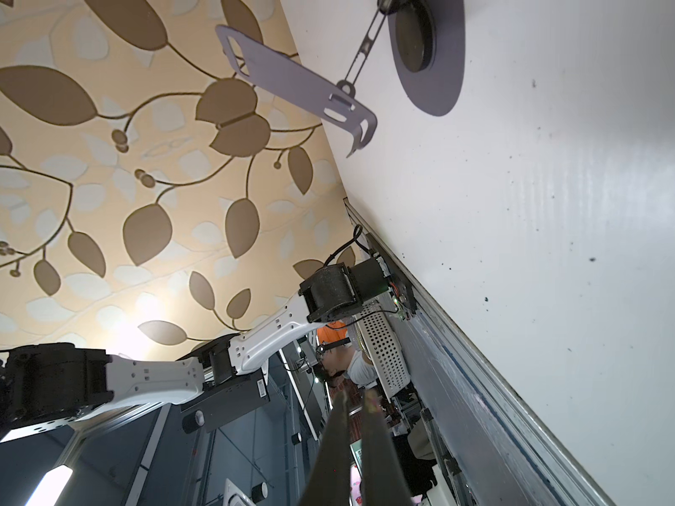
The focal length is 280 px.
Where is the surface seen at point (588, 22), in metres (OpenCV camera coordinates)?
(0.075, -0.064, 0.078)

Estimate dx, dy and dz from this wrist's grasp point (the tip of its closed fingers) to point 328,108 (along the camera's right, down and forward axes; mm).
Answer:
(-11, -126, 65)

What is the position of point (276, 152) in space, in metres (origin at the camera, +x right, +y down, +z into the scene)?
(-0.145, -0.229, 0.695)

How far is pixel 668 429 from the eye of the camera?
0.109 m

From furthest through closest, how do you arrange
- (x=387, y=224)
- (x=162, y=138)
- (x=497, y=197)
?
(x=162, y=138) > (x=387, y=224) > (x=497, y=197)

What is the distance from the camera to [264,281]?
83.0cm

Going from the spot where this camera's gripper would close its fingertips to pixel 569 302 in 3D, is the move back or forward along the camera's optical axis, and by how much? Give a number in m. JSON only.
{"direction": "forward", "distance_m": 0.036}

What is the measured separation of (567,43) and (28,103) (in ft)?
2.809

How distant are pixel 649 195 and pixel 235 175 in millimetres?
722

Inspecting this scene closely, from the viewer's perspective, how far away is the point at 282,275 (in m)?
0.832

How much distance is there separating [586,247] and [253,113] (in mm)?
684

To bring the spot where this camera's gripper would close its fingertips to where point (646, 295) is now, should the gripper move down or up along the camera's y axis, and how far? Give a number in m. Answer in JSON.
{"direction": "up", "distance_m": 0.035}

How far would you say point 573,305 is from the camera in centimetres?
13.1

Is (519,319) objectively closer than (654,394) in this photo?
No

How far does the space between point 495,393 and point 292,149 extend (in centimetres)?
62.4

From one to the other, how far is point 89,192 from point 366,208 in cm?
61.5

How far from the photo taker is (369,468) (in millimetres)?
66

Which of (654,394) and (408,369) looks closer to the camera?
(654,394)

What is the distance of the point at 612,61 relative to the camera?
0.076 m

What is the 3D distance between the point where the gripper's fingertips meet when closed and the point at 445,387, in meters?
0.417

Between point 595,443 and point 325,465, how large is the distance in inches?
7.30

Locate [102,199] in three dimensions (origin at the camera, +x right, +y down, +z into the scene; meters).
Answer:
(-0.524, -0.113, 0.670)

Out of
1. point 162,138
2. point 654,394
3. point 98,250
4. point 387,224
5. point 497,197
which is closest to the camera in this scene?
point 654,394

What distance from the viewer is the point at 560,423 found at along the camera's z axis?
182mm

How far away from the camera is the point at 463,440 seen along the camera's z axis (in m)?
0.486

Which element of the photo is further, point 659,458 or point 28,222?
point 28,222

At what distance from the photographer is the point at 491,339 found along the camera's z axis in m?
0.231
